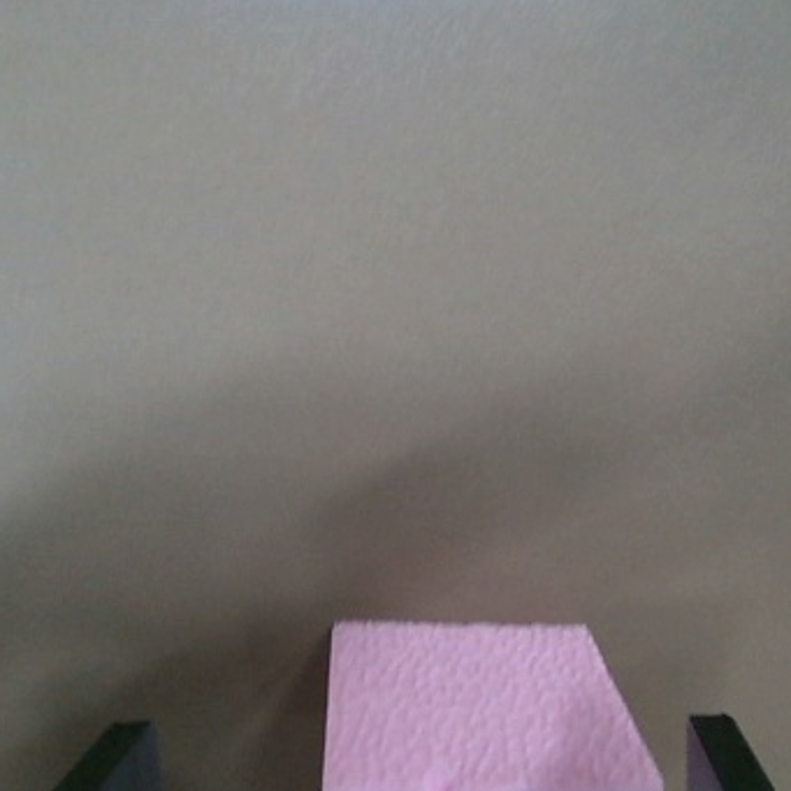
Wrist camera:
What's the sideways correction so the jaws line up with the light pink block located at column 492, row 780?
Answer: 1.2 centimetres right
